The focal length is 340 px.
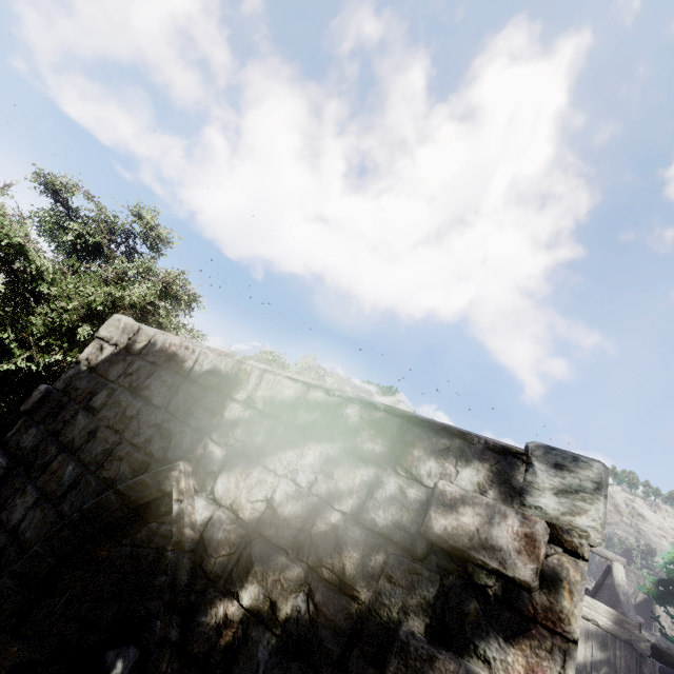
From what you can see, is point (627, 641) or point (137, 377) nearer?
point (137, 377)

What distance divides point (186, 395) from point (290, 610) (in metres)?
2.27

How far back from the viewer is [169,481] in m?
3.07

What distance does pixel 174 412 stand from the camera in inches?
141

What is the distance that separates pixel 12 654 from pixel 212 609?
210cm

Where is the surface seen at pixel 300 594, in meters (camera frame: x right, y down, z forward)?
(-0.24, 1.73, 2.26)

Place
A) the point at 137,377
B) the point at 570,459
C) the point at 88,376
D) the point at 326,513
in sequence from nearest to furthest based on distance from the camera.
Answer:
the point at 570,459, the point at 326,513, the point at 137,377, the point at 88,376

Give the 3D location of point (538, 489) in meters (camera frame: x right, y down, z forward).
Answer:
(1.29, 0.97, 2.16)

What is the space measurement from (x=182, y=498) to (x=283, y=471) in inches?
35.7

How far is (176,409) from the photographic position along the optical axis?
3598 mm

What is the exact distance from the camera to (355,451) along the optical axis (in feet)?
8.87

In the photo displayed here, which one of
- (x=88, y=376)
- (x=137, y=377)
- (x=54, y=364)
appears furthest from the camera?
(x=54, y=364)

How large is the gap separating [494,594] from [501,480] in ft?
2.11

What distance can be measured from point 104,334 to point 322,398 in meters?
3.68

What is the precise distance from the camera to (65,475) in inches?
140

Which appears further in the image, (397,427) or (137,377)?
(137,377)

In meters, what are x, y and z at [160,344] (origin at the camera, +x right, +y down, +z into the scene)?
(-2.27, 0.10, 4.33)

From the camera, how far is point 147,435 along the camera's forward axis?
3.52m

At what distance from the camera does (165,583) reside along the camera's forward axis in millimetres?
6461

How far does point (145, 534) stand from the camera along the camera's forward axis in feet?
19.3

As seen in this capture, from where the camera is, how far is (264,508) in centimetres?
268

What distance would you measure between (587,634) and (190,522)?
17.8m

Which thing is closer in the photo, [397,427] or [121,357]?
[397,427]
